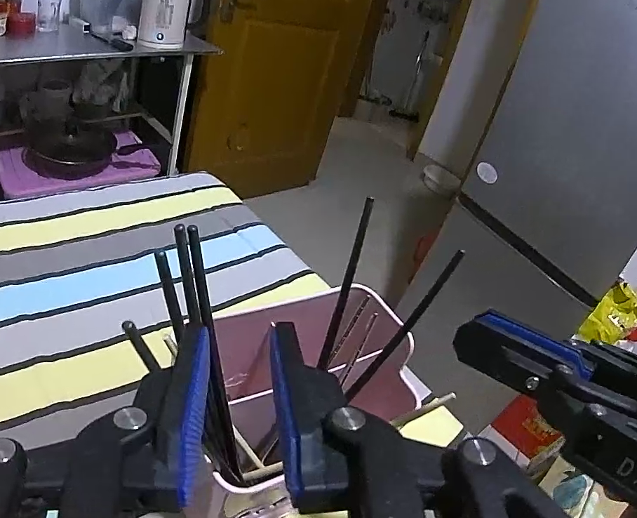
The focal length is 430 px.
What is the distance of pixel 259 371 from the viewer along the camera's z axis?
0.293 metres

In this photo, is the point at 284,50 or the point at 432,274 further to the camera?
the point at 284,50

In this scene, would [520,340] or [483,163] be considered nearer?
[520,340]

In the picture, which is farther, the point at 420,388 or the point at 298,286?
the point at 298,286

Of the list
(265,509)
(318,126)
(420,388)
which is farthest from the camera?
(318,126)

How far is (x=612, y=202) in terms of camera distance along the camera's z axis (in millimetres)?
865

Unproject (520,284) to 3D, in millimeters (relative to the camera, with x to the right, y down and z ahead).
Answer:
(559, 79, 1094)

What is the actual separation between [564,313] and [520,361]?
103.9 centimetres

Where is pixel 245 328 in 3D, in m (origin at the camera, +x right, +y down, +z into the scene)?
(-0.046, 0.045, 0.272)

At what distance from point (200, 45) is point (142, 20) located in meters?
0.219

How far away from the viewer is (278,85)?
168.8cm

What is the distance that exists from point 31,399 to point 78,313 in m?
0.111

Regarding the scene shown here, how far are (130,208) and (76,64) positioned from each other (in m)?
1.123

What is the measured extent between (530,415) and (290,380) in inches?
55.50

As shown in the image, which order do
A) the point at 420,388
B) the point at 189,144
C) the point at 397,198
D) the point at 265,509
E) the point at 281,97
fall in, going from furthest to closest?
the point at 397,198 > the point at 281,97 > the point at 189,144 > the point at 420,388 > the point at 265,509

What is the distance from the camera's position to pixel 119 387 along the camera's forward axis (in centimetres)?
33.6

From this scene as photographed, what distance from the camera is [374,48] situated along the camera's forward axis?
343.1 centimetres

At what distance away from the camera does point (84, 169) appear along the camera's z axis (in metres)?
1.175

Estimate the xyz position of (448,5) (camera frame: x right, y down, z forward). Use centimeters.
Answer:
(122.7, -212.9, 316.2)

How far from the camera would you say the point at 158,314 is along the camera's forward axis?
0.416 metres

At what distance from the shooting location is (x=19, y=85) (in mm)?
1132

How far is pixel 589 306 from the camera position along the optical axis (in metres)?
0.963

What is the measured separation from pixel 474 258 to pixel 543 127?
418mm
